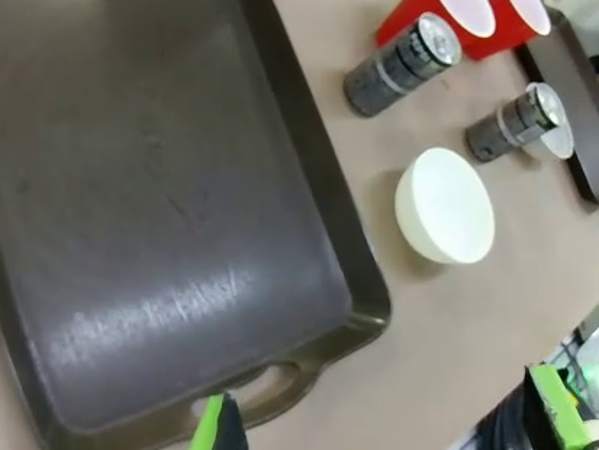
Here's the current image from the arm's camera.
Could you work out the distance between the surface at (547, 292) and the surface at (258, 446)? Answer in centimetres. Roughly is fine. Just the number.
43
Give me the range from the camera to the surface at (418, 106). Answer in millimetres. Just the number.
568
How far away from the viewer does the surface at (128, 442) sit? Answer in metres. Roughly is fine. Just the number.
0.29
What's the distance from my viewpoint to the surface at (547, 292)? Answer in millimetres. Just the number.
607
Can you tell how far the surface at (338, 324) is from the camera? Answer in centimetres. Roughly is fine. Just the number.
42
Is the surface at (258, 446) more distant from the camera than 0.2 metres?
Yes.
